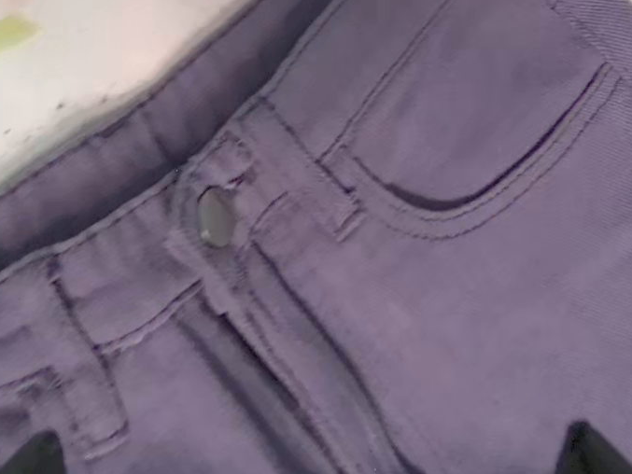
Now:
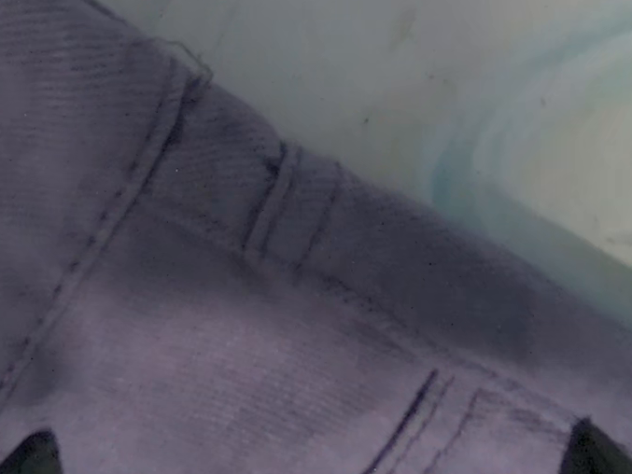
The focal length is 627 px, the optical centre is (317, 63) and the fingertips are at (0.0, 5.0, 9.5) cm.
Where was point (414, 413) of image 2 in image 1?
[592, 83]
